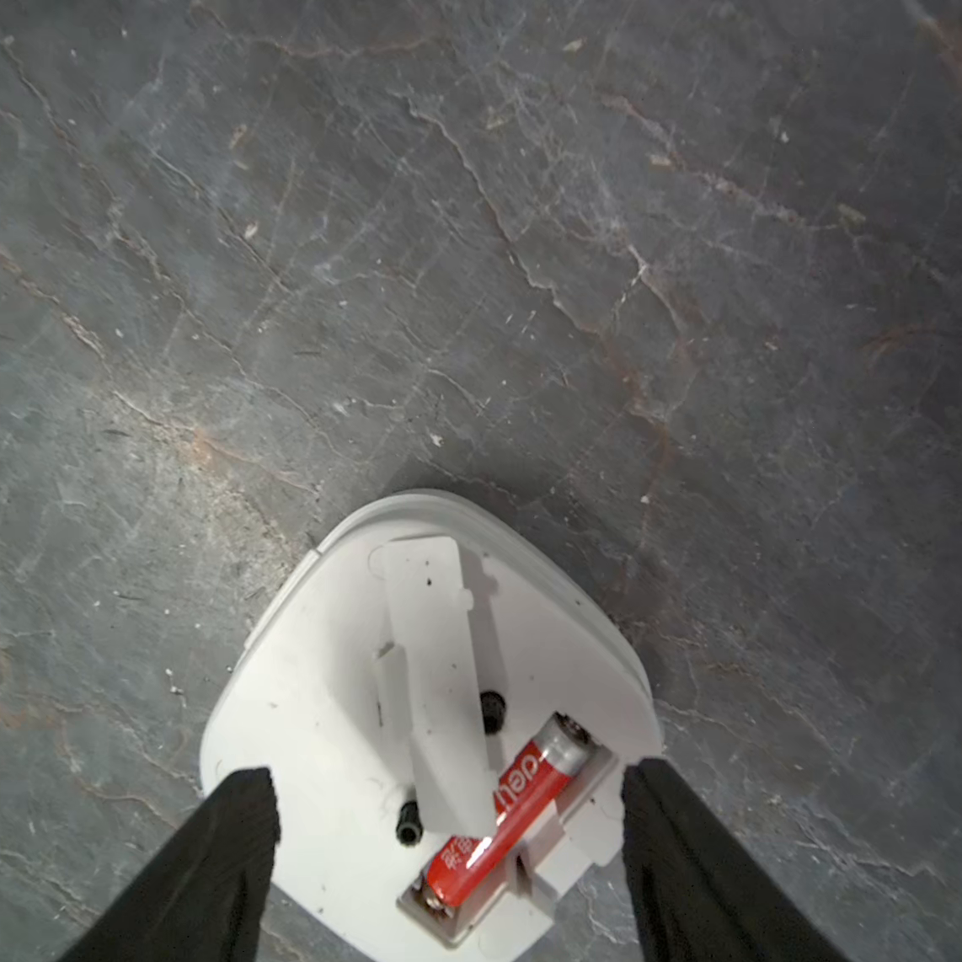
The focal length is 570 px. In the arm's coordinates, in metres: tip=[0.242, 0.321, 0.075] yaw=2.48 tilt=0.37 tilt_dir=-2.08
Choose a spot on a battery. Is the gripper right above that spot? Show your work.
Battery: at (557, 752)
Going straight down, the gripper lands at: (456, 744)
Offset right in the image: about 0.021 m
Offset up in the image: about -0.005 m
Image right, in the arm's axes = (cos(yaw), sin(yaw)) = (cos(2.48), sin(2.48)) = (-0.789, 0.614)
Image up, in the arm's axes = (-sin(yaw), cos(yaw)) = (-0.614, -0.789)
Move = offset right * image right + offset up * image up = 0.021 * (-0.789, 0.614) + (-0.005) * (-0.614, -0.789) = (-0.013, 0.017) m
Goal = tip + move = (0.242, 0.321) + (-0.013, 0.017) = (0.229, 0.338) m
Distance to move = sqrt((-0.013)^2 + 0.017^2) = 0.021 m
Lined up (within 0.02 m)? 0.021 >= 0.02, so no
